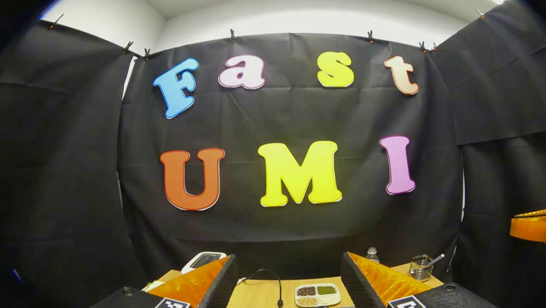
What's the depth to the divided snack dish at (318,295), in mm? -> about 520 millimetres
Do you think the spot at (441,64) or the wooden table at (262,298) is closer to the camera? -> the wooden table at (262,298)
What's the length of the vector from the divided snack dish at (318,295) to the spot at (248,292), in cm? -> about 25.2 centimetres
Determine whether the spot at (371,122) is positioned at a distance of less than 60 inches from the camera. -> yes
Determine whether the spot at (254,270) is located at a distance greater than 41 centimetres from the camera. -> yes
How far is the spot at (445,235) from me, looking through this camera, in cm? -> about 69.6 centimetres
